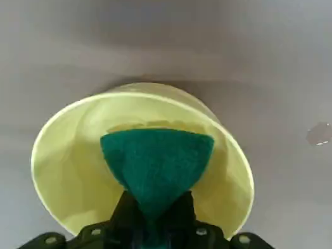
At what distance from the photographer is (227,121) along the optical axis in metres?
0.157

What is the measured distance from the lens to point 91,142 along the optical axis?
0.166 metres

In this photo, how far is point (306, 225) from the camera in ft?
0.636

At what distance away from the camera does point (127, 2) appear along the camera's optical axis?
0.129 meters

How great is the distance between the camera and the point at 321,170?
16.7 cm

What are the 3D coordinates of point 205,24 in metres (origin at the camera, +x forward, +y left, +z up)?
(0.130, -0.022, 0.054)

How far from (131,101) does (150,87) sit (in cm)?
2.8

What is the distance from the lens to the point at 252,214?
0.635 ft

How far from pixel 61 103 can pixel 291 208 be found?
0.187 m

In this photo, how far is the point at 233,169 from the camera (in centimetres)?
14.1

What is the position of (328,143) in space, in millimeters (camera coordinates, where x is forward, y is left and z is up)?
(157, -107, -12)

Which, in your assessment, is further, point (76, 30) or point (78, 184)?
point (78, 184)

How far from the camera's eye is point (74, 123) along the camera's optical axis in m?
0.141

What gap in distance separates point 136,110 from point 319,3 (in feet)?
0.374

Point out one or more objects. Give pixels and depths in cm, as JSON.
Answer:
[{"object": "sponge", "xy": [156, 162], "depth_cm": 13.0}, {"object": "small yellow dish", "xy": [70, 155], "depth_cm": 15.5}]

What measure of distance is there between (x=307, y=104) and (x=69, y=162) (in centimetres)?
15.1

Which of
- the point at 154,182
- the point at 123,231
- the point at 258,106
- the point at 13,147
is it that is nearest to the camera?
the point at 123,231
